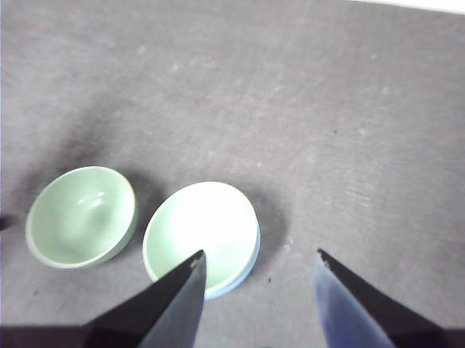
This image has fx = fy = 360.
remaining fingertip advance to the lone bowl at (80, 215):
33.3 cm
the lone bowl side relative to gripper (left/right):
Left
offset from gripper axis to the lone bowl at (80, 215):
Left 24.6 cm; down 14.0 cm
